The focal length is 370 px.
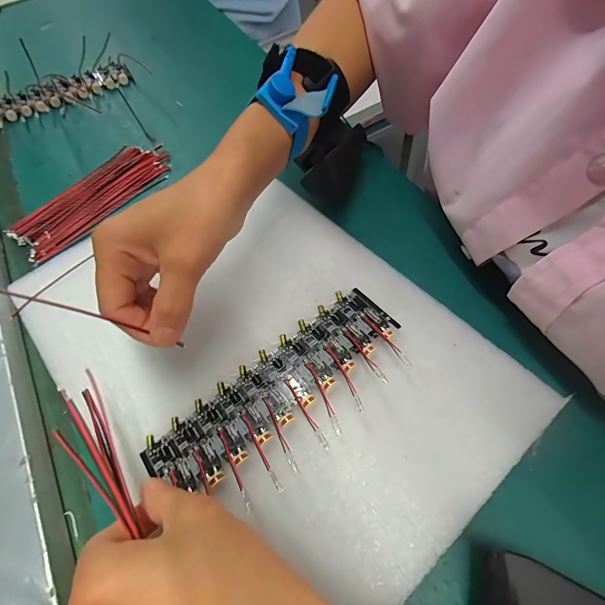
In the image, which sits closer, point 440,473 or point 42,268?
point 440,473

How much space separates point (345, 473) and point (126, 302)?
144mm

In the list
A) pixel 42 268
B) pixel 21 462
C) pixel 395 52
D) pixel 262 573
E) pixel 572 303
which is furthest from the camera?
pixel 42 268

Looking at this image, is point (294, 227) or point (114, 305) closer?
point (114, 305)

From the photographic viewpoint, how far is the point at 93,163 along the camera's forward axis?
0.372m

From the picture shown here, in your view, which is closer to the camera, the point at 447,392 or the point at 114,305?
the point at 114,305

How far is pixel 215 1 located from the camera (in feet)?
2.933

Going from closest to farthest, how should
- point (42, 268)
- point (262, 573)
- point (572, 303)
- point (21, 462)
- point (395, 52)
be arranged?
point (262, 573), point (572, 303), point (21, 462), point (395, 52), point (42, 268)

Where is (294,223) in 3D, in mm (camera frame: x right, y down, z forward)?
(-6, -62, 293)

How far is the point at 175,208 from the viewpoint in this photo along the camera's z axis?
0.183 metres

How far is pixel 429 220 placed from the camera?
296 millimetres

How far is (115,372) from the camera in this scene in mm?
233

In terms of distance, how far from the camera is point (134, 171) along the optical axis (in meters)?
0.346

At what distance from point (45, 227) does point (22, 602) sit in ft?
0.867

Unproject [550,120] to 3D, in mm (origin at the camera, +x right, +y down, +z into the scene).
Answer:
(117, -86, 176)

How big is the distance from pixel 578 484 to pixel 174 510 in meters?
0.210

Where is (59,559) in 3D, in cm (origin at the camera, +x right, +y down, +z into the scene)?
(-11.9, 12.6, 18.2)

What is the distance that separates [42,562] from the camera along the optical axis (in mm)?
178

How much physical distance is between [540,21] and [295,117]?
128 millimetres

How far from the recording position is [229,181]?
0.196 metres

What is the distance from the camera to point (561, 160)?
0.181 metres

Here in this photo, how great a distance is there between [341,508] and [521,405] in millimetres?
113

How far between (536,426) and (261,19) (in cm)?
110.0
